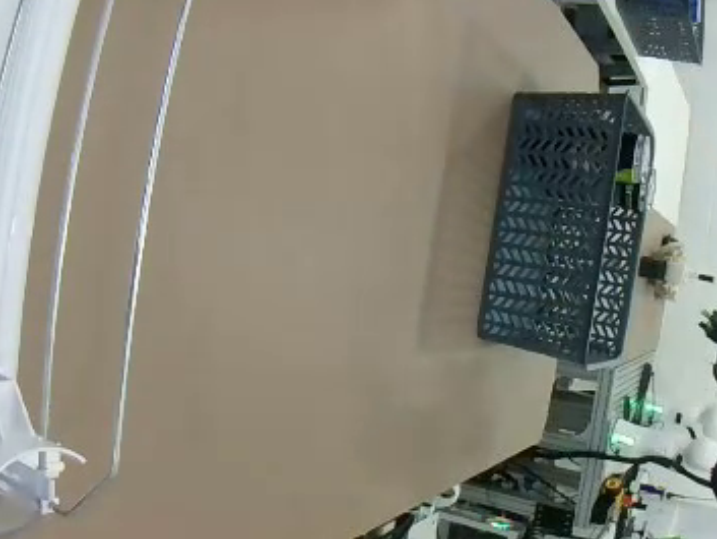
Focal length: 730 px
Along the camera's viewing axis, pixel [455, 407] is 0.769 m out.
Depth comparison of pixel [287, 47] and pixel [55, 153]: the farther is pixel [287, 47].
Seen from the camera, pixel [173, 485] lies at a depth of 0.406 m.
Pixel [78, 397] is at a depth of 0.342 m.
The segment joining pixel [173, 485] and pixel [78, 397] has a length of 0.095 m.
Pixel [287, 47] and pixel [455, 407] sit about 0.456 m from each other.
Depth comparison of pixel [565, 356] and pixel [653, 15]: the farther is pixel [653, 15].
The distance from pixel [55, 153] to pixel [565, 356] is 0.578 m.
